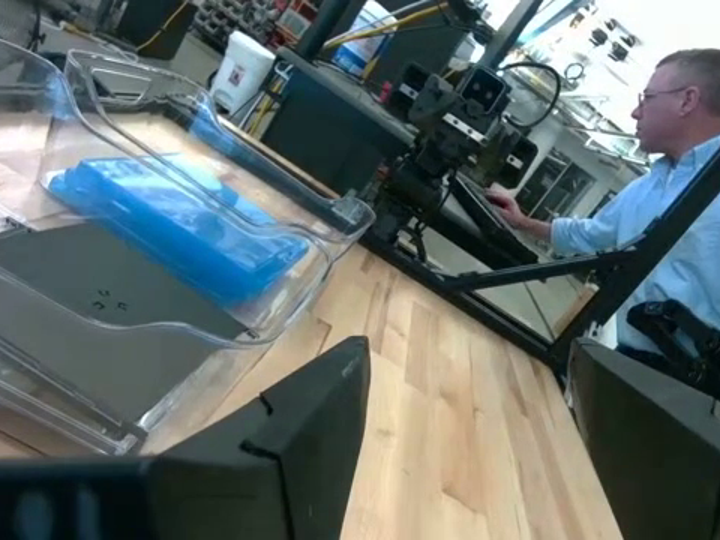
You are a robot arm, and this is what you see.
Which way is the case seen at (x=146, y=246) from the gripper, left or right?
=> left
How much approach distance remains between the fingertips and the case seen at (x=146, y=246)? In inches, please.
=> 8
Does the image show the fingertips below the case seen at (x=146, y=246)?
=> yes
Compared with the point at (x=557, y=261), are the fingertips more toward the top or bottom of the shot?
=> bottom
